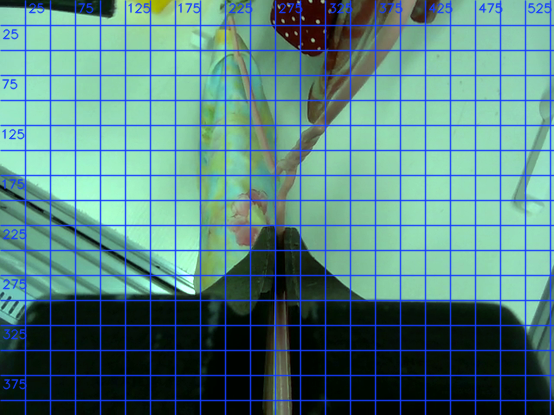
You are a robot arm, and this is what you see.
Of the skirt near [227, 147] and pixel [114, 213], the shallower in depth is the skirt near [227, 147].
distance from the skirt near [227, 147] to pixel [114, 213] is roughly 0.271 metres
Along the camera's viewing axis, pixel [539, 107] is 0.540 metres out.
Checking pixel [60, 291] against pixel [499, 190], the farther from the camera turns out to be pixel [499, 190].
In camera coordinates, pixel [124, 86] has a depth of 0.491 metres.
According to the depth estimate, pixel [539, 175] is 0.502 metres from the camera.
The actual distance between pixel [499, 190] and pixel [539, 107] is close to 0.160 metres.
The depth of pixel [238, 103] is 0.288 metres.
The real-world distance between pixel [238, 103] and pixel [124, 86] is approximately 0.293 metres.
